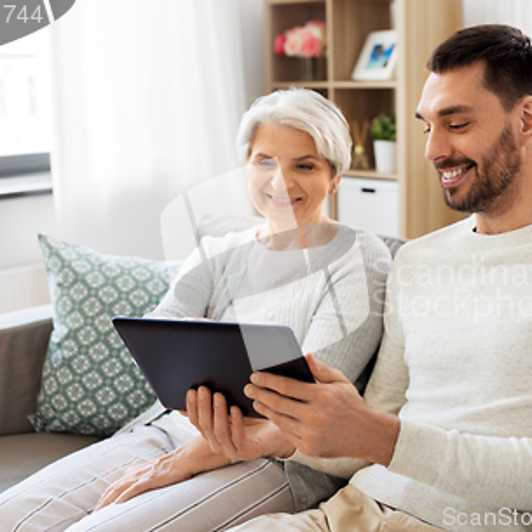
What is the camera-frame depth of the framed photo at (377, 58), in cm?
324.8
